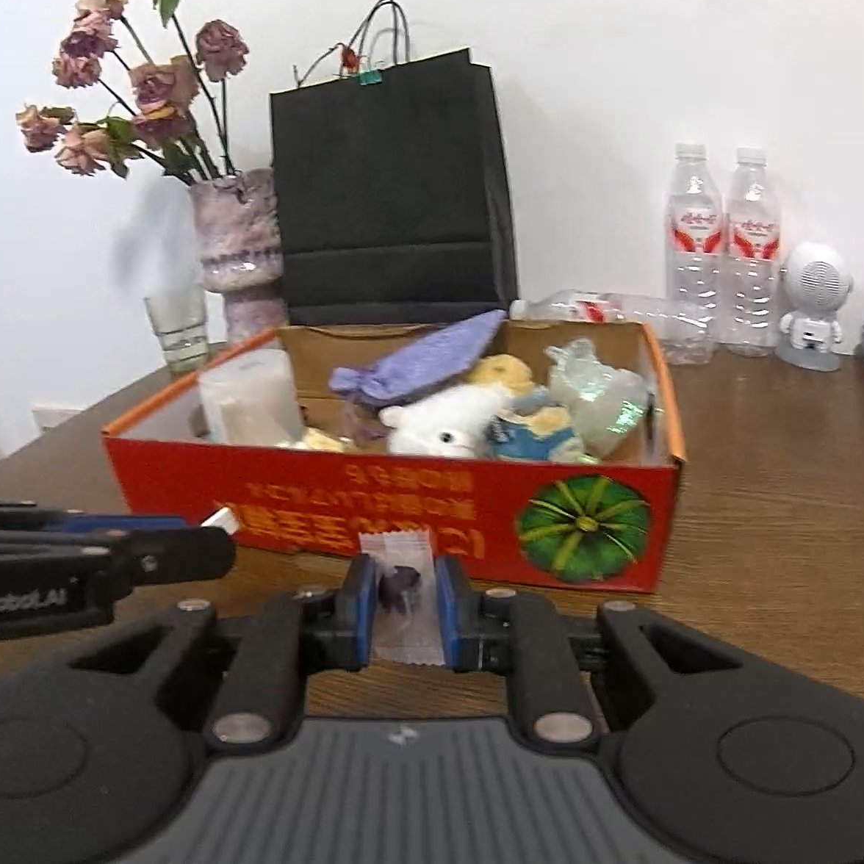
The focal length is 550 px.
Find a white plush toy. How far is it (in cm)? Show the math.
Pixel: (441, 424)
Edges: (380, 420), (491, 420)
Apparent span = 491 − 380 = 111 px
True span ≈ 7.0 cm
Distance from the camera = focal length × true span ÷ apparent span = 550 × 7.0 ÷ 111 = 34.7 cm
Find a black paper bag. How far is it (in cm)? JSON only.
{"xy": [393, 185], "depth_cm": 53.0}
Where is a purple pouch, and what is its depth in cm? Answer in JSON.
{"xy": [417, 368], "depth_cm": 41.2}
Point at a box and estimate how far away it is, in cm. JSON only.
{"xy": [532, 524], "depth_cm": 23.6}
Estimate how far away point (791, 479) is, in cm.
29.9
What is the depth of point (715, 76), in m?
0.431
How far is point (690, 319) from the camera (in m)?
0.485
